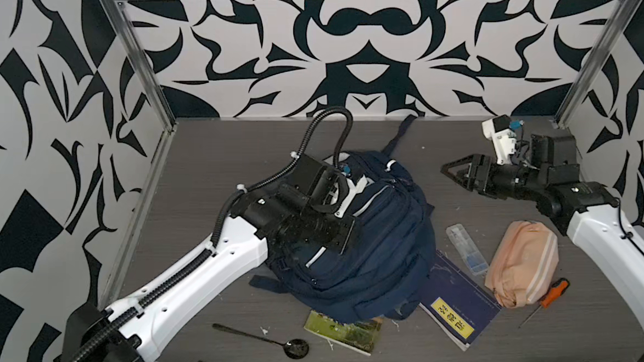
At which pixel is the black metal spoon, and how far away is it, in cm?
(298, 349), 80.7 cm
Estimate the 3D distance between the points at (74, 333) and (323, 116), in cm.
38.3
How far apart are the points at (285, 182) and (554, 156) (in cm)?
40.6
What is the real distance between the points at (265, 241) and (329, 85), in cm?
75.1
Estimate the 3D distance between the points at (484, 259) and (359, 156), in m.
0.387
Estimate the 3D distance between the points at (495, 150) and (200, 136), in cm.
86.5
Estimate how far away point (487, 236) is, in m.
0.991
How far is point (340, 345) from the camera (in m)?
0.830
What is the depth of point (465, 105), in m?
1.261
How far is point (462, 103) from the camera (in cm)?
126.3
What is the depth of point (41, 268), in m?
0.754
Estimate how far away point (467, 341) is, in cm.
82.3
